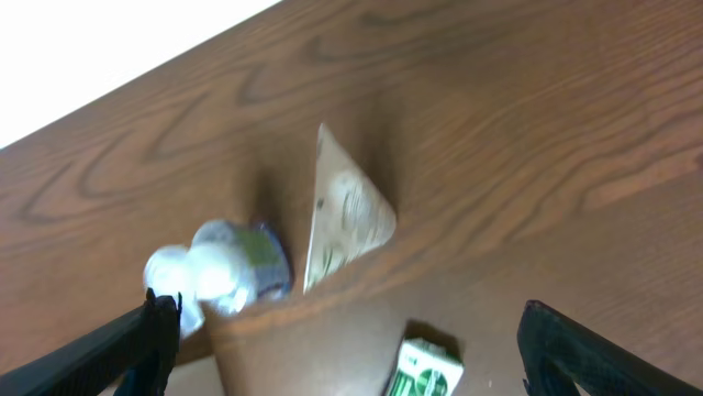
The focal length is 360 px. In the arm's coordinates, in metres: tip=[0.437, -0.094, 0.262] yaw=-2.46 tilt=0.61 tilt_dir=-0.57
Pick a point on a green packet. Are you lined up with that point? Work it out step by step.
Green packet: at (428, 373)
Where the gripper would land, going straight down: (406, 271)
Offset right in the picture ≈ 0.020 m
Offset up in the picture ≈ -0.086 m
Picture right, in the arm's axes = (cos(yaw), sin(yaw)) = (cos(-2.46), sin(-2.46)) = (-0.777, -0.630)
Picture up, in the arm's axes = (-sin(yaw), cos(yaw)) = (0.630, -0.777)
Move = offset right · picture right + offset up · picture up = 0.020 · (-0.777, -0.630) + (-0.086) · (0.630, -0.777) = (-0.070, 0.054) m
Target = tip + move = (0.437, -0.094) + (-0.070, 0.054) = (0.367, -0.040) m
Distance to move = √((-0.070)² + 0.054²) = 0.088 m
Lined up (within 0.02 m)? 0.088 ≥ 0.02, so no
